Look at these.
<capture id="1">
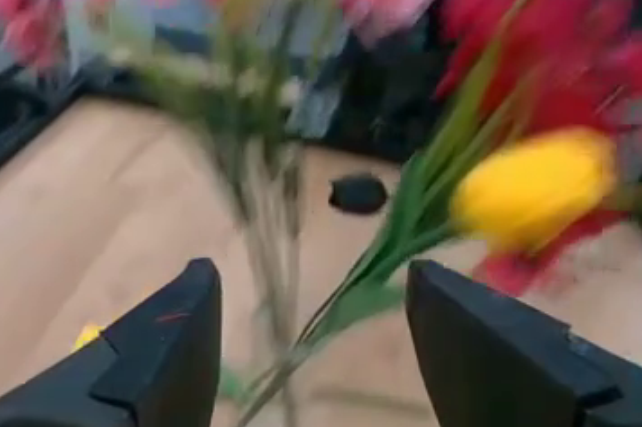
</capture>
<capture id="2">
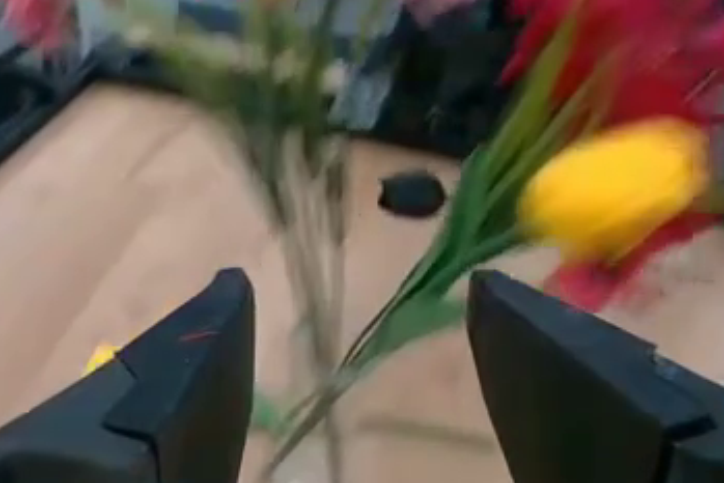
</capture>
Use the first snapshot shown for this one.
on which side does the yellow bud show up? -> right
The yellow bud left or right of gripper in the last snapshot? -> right
